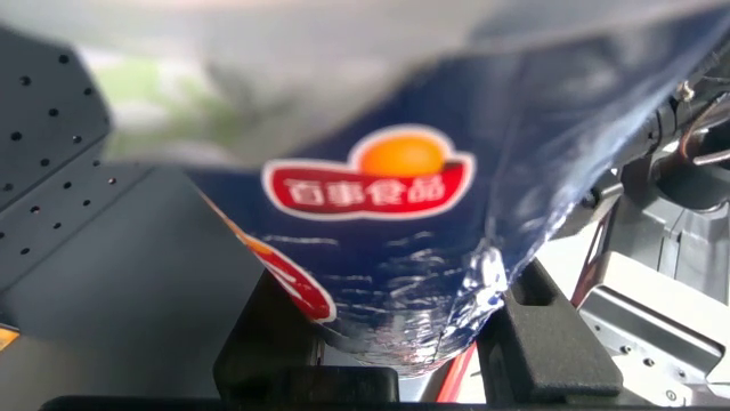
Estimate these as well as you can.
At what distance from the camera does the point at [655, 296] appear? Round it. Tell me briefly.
15 inches or so.
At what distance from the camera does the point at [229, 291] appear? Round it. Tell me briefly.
11 inches or so.
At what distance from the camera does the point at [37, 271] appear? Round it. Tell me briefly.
10 inches or so.
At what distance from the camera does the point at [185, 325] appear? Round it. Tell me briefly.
10 inches or so.
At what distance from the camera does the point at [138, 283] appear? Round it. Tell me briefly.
11 inches or so.
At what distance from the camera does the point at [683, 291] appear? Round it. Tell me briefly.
15 inches or so.
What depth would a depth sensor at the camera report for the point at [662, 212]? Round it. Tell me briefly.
Roughly 17 inches from the viewpoint.
